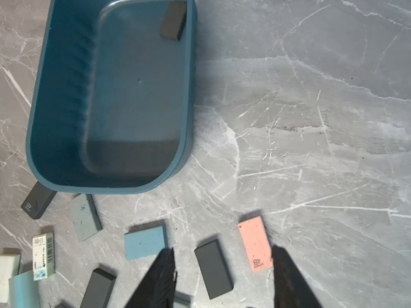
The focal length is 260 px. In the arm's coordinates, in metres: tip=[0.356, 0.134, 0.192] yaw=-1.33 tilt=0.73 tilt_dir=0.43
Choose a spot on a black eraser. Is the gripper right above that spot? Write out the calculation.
Black eraser: pixel (213, 272)
Going straight down, the gripper lands at: (254, 213)
Offset right in the image ≈ -0.040 m
Offset up in the image ≈ -0.051 m
Image right, in the arm's axes = (cos(yaw), sin(yaw)) = (cos(-1.33), sin(-1.33)) = (0.238, -0.971)
Image up, in the arm's axes = (-sin(yaw), cos(yaw)) = (0.971, 0.238)
Move = offset right × image right + offset up × image up = -0.040 × (0.238, -0.971) + (-0.051) × (0.971, 0.238) = (-0.059, 0.027) m
Target = tip + move = (0.356, 0.134) + (-0.059, 0.027) = (0.297, 0.161) m
Distance to move = √((-0.059)² + 0.027²) = 0.065 m
Lined up (within 0.02 m)? 0.065 ≥ 0.02, so no
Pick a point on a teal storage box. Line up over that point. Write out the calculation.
Teal storage box: pixel (51, 116)
Going straight down, the gripper lands at: (254, 213)
Offset right in the image ≈ -0.215 m
Offset up in the image ≈ 0.095 m
Image right, in the arm's axes = (cos(yaw), sin(yaw)) = (cos(-1.33), sin(-1.33)) = (0.238, -0.971)
Image up, in the arm's axes = (-sin(yaw), cos(yaw)) = (0.971, 0.238)
Move = offset right × image right + offset up × image up = -0.215 × (0.238, -0.971) + 0.095 × (0.971, 0.238) = (0.041, 0.231) m
Target = tip + move = (0.356, 0.134) + (0.041, 0.231) = (0.397, 0.365) m
Distance to move = √(0.041² + 0.231²) = 0.235 m
Lined up before the move (within 0.02 m)? 0.235 ≥ 0.02, so no
